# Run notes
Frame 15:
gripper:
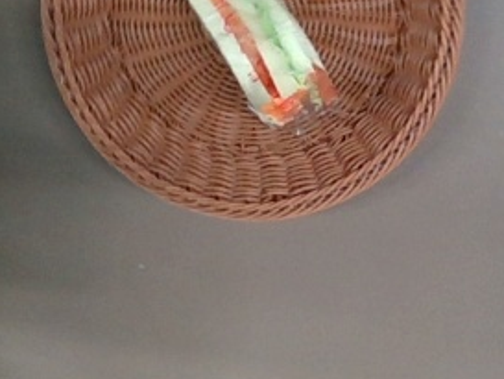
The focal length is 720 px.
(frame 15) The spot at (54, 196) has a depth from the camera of 60.8 cm.
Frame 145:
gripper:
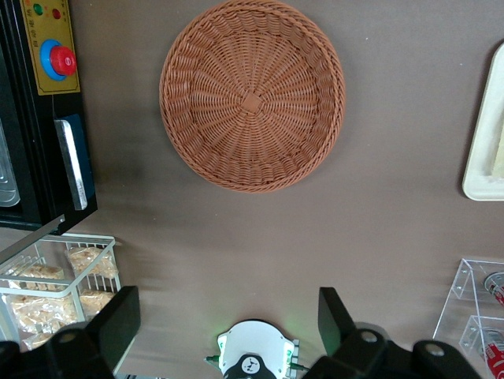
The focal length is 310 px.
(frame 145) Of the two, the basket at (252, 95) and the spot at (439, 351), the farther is the basket at (252, 95).
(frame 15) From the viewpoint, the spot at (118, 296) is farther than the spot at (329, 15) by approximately 11.4 cm.
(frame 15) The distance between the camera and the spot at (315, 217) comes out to 59.6 cm.
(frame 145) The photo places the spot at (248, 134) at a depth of 53.7 cm.
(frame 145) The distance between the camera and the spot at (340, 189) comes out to 57.3 cm.
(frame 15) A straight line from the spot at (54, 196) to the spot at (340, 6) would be 28.3 cm long.
